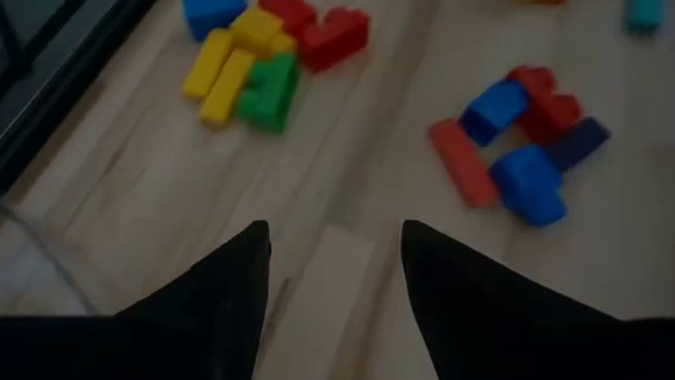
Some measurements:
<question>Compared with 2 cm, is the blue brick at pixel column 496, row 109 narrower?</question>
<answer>no</answer>
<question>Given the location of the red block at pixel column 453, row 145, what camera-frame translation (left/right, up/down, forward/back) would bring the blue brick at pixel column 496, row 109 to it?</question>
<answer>left 3.2 cm, down 2.8 cm and forward 0.8 cm</answer>
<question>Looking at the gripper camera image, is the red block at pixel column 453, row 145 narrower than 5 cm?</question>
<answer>yes</answer>
